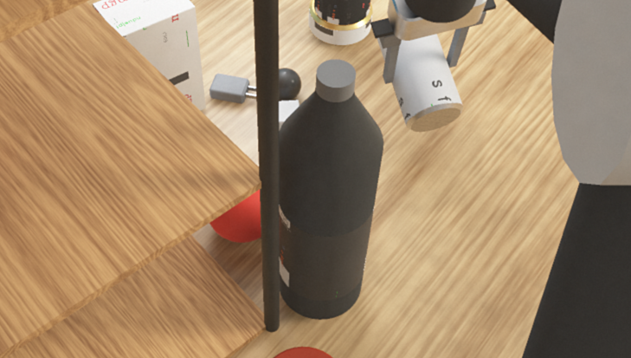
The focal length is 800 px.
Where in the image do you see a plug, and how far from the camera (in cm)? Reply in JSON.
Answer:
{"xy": [231, 88], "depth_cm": 99.0}

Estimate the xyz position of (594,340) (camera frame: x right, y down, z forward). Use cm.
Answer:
(11.6, 6.7, 33.5)

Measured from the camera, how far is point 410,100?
87.4 cm

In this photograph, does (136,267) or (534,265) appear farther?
(534,265)

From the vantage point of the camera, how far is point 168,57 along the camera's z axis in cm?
89.2

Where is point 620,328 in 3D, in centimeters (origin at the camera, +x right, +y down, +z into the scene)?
(12.3, 6.1, 32.4)

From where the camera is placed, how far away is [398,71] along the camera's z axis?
888 mm

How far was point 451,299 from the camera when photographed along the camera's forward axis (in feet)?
2.76

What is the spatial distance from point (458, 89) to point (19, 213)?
1.999 ft

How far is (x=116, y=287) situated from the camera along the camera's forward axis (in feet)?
2.71

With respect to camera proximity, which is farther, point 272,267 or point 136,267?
point 272,267

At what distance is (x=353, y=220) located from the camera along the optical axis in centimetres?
69.0

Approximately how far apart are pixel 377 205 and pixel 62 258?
0.43 metres

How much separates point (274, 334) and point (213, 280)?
8.7 cm

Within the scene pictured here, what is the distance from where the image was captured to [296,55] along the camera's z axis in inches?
41.53

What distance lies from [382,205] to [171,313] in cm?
26.5

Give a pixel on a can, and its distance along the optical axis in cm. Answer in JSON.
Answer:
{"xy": [424, 85], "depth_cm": 86.8}

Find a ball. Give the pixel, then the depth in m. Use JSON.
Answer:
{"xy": [288, 84], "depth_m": 0.973}

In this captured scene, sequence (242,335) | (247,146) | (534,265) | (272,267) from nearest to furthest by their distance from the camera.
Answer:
(272,267), (242,335), (534,265), (247,146)

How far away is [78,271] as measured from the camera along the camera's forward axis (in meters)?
0.56

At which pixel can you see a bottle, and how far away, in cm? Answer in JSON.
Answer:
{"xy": [327, 195], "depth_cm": 65.1}
